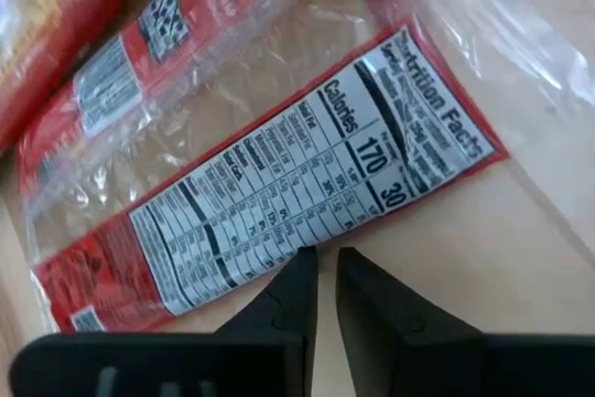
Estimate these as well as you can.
**Can you estimate how wide the nutrition label seen at 378,137 actually is (cm)?**
3.6 cm.

**Tell me how long the nutrition label seen at 378,137 is, end to end. Answer in cm.**
10.1 cm.

**Estimate the camera's range to the nutrition label seen at 378,137. Answer in cm.**
9.0 cm.

